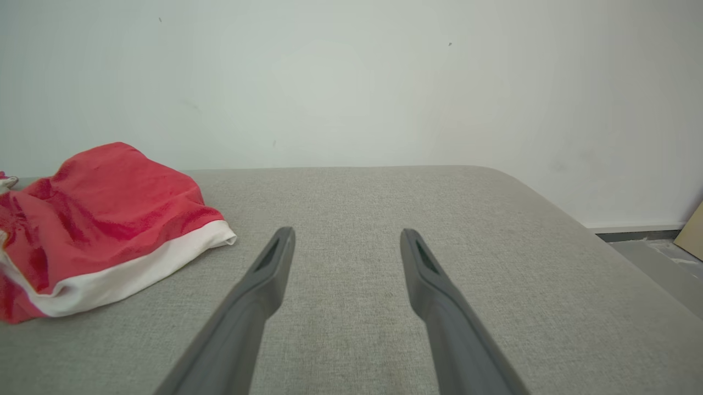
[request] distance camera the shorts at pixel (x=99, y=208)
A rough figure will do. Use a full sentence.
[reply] Relative to the camera, the shorts at pixel (x=99, y=208) sits at a depth of 23 cm.
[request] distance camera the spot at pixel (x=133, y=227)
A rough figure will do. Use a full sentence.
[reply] Relative to the camera, the spot at pixel (x=133, y=227) sits at a depth of 23 cm.
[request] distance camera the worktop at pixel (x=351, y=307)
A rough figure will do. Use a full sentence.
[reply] Relative to the camera, the worktop at pixel (x=351, y=307) sits at a depth of 20 cm.
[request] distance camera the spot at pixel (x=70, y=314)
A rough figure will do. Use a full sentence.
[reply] Relative to the camera, the spot at pixel (x=70, y=314) sits at a depth of 19 cm.
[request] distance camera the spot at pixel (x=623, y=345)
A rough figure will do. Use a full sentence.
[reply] Relative to the camera, the spot at pixel (x=623, y=345) sits at a depth of 18 cm.
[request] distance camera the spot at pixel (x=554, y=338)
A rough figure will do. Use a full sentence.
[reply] Relative to the camera, the spot at pixel (x=554, y=338) sits at a depth of 19 cm.
